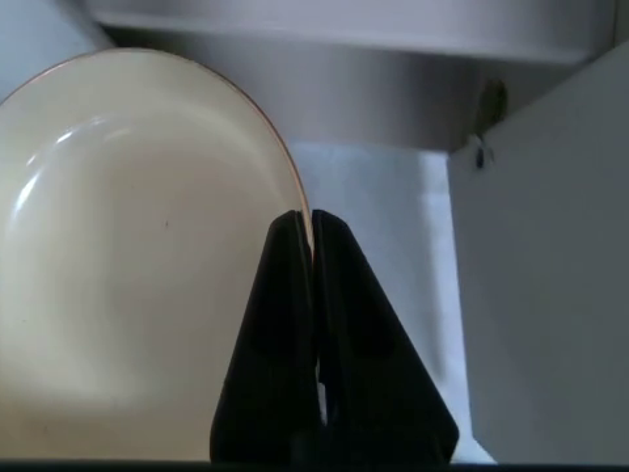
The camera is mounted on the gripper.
What's the depth to the surface at <442, 74>?
Options: 28 cm | 59 cm
59 cm
Tell me the distance between the camera and the surface at <55, 112>.
Options: 14 cm | 28 cm | 119 cm | 58 cm
14 cm
Report the point-to-point distance between the surface at <443, 84> and the surface at <60, 198>.
Options: 132 cm | 85 cm | 55 cm
55 cm
